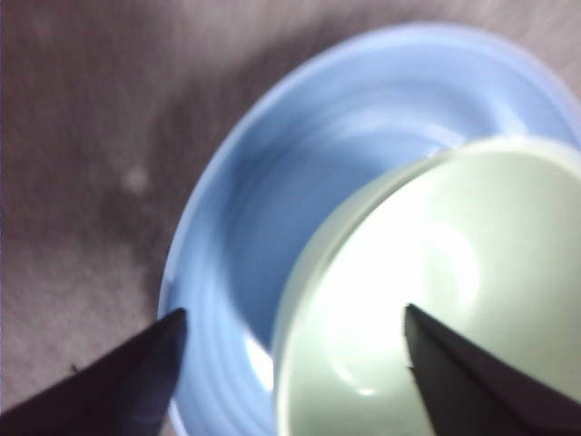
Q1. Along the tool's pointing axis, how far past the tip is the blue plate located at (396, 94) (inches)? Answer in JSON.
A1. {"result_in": 2.6}

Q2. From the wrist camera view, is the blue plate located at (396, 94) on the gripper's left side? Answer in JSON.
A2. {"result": false}

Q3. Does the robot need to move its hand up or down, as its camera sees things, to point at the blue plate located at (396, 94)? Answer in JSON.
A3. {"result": "up"}

